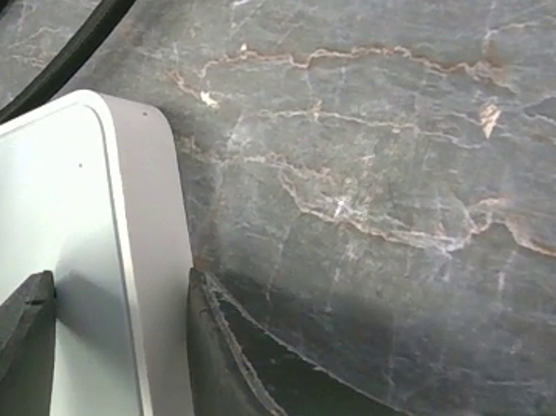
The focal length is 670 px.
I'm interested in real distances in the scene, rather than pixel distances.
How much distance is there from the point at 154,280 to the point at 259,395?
0.202 ft

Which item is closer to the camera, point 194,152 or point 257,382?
point 257,382

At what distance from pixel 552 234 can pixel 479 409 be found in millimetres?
32

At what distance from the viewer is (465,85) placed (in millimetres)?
129

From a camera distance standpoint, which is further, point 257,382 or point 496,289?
point 496,289

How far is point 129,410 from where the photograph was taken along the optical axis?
0.432ft

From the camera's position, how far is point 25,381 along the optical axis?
8.8 cm

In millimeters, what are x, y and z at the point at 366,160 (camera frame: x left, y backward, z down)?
(-16, -137, -9)

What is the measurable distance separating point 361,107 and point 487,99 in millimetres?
22

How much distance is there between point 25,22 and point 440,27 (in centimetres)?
11.9

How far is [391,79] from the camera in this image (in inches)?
5.33

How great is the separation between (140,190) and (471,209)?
64 millimetres

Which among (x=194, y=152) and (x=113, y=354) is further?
(x=194, y=152)

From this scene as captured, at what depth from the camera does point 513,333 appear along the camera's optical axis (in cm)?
12.4

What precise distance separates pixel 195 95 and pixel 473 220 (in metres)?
0.067

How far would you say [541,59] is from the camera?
124mm

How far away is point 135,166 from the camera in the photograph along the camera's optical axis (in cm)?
14.1

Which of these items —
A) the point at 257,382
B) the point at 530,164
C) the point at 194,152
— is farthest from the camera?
the point at 194,152

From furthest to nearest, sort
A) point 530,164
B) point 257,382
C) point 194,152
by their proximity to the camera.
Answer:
point 194,152 > point 530,164 > point 257,382

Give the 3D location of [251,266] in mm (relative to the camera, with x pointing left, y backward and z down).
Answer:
(6, -148, 13)

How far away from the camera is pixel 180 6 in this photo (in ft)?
0.524

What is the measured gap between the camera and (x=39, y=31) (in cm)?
18.4

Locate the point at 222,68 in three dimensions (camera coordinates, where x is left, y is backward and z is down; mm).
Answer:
(13, -154, -32)
